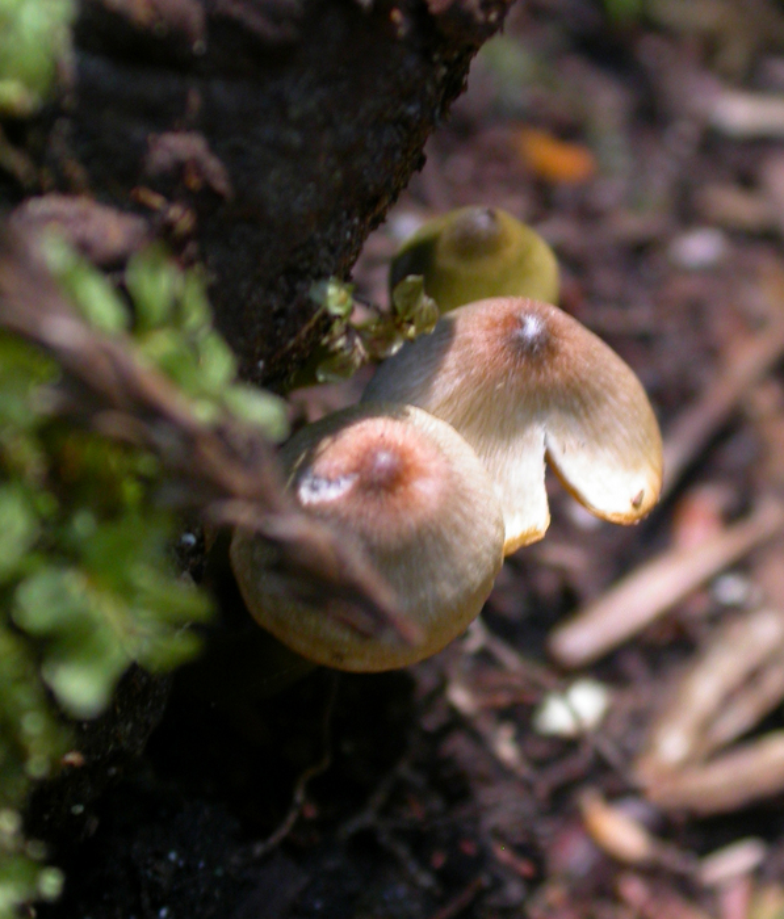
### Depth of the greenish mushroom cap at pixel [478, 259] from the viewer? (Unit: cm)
I'd estimate 11.0 cm.

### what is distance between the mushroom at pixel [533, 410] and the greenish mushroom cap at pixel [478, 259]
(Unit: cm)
It's about 1.6 cm.

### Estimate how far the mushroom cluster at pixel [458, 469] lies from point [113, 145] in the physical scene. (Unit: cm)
Roughly 3.0 cm in a straight line.

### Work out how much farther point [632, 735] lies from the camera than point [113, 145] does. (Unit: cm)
Roughly 5.8 cm farther from the camera.

